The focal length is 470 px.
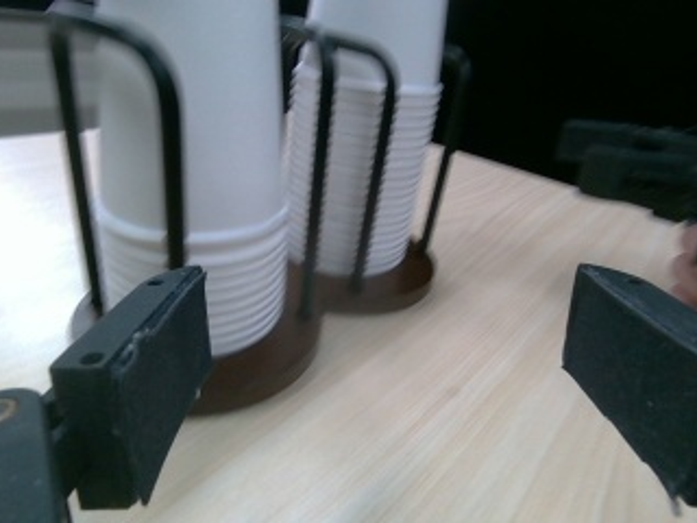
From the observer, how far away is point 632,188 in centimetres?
21.6

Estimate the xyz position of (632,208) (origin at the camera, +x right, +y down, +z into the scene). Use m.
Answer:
(0.283, -0.053, 0.472)

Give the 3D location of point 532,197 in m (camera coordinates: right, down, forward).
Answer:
(0.179, -0.063, 0.461)

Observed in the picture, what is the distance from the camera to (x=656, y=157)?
0.693 feet

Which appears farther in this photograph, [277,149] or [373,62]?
[373,62]

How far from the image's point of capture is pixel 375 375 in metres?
0.209

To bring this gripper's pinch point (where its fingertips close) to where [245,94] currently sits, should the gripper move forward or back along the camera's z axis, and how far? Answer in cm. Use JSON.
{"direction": "forward", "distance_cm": 3.8}

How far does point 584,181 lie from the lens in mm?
224

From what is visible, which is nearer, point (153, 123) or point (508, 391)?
point (153, 123)

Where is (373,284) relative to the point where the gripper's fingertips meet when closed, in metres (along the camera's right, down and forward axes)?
(0.005, 0.005, 0.141)

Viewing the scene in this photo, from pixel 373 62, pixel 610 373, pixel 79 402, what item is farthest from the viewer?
pixel 373 62

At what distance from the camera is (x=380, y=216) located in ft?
0.802

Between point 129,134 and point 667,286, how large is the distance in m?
0.345

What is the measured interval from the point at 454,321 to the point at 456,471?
98mm

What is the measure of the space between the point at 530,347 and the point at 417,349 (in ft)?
0.203

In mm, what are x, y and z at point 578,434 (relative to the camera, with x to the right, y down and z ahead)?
(95, 71, 195)

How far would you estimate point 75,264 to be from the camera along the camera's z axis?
0.831 ft

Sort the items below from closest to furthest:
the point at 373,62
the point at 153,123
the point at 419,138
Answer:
the point at 153,123 → the point at 373,62 → the point at 419,138

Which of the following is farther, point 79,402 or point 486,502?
point 486,502

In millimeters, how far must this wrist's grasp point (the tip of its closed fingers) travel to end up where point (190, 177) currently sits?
81

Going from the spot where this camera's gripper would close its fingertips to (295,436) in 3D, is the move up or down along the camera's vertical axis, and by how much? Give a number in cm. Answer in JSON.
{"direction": "down", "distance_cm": 5.7}

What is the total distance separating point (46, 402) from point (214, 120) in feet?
0.347

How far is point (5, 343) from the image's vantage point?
0.635 ft

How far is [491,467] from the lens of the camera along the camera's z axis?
17.4cm

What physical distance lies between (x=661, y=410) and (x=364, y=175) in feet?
0.578

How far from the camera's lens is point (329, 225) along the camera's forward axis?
24.5 centimetres

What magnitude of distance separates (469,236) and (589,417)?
0.179 meters
